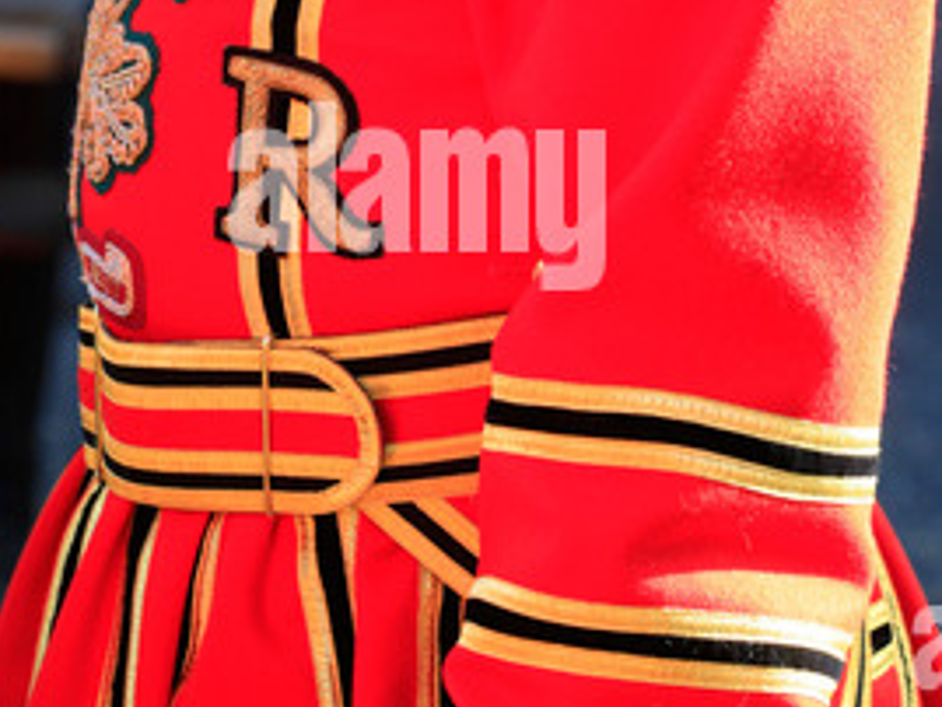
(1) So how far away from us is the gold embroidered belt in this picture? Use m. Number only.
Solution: 1.44
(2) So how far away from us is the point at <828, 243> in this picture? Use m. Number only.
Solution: 1.30
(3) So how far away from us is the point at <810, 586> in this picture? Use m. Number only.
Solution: 1.29
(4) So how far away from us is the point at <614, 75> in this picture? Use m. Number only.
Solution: 1.29
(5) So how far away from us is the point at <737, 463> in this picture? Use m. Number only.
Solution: 1.28
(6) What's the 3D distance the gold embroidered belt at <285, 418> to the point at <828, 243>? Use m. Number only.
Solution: 0.28
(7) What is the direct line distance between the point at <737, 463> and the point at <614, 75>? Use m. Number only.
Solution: 0.16
